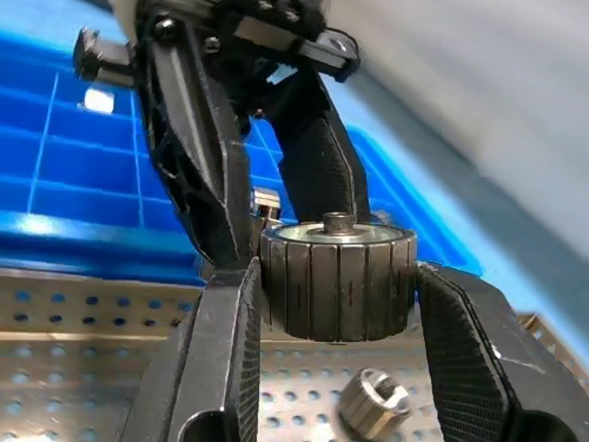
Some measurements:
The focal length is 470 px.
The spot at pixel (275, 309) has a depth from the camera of 10.2 centimetres.
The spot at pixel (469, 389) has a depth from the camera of 7.0 centimetres.
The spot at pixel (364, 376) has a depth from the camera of 24.5 centimetres.
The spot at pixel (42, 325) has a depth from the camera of 20.9 centimetres.
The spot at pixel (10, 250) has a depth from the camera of 19.2 centimetres.
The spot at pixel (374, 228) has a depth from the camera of 10.5 centimetres.
